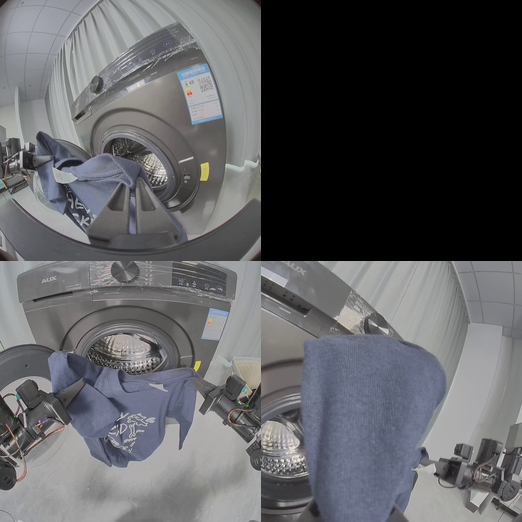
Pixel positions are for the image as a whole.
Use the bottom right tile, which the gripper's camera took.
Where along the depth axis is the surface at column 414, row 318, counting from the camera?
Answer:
~125 cm
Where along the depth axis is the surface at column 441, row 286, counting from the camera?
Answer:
~155 cm
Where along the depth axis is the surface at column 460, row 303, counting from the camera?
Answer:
~218 cm
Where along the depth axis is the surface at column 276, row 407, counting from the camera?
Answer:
~17 cm
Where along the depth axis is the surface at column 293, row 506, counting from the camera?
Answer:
~25 cm
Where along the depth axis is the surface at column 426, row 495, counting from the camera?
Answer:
~126 cm
